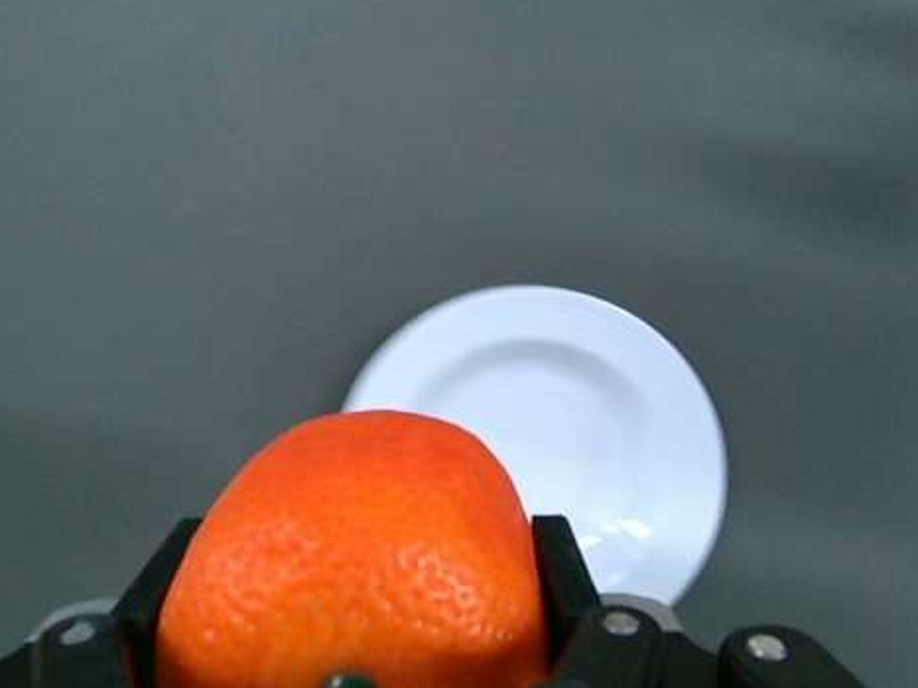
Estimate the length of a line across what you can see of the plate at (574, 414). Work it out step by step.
Real span ≈ 21.3 cm
Edges: (420, 313), (719, 526)
Apparent span = √((719 - 420)² + (526 - 313)²) = 367 px
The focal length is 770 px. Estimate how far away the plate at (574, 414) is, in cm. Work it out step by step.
Distance = focal length · real span / apparent span = 770 · 21.3 / 367 = 44.7 cm
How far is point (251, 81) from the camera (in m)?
0.455
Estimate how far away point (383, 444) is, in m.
0.142
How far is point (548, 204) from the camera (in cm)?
45.8
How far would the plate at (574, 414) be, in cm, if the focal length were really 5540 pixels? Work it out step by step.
Distance = focal length · real span / apparent span = 5540 · 21.3 / 367 = 321.5 cm
